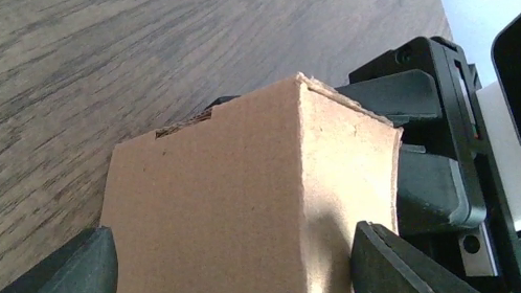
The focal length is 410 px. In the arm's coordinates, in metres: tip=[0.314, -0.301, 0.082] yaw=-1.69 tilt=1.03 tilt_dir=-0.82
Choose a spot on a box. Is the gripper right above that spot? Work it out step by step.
Box: at (234, 206)
Spot straight below the gripper: (233, 250)
Gap right in the image ~ 0.001 m
Gap up in the image ~ 0.010 m
Image right, in the arm's axes = (cos(yaw), sin(yaw)) = (cos(-1.69), sin(-1.69)) = (-0.119, -0.993)
Image up, in the arm's axes = (-sin(yaw), cos(yaw)) = (0.993, -0.119)
Move = gap right * image right + gap up * image up = 0.001 * (-0.119, -0.993) + 0.010 * (0.993, -0.119) = (0.010, -0.002) m
Target = tip + move = (0.314, -0.301) + (0.010, -0.002) = (0.324, -0.303) m
Distance to move = sqrt(0.010**2 + (-0.002)**2) = 0.010 m
Lined up (within 0.02 m)? 0.010 < 0.02, so yes
